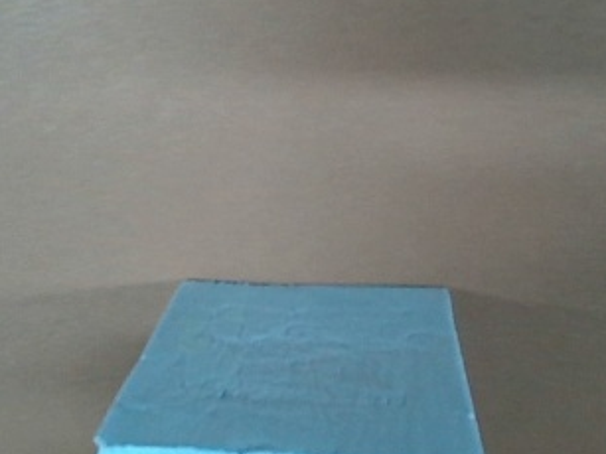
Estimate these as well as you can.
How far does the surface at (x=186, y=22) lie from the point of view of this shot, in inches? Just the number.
5.9
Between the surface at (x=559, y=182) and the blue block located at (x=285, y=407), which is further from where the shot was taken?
surface at (x=559, y=182)
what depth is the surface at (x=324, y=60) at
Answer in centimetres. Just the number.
15.1
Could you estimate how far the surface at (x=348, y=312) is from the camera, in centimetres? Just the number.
15.4
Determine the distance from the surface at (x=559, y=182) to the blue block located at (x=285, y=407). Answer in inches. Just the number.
2.9
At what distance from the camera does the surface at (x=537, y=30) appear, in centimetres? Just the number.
14.6
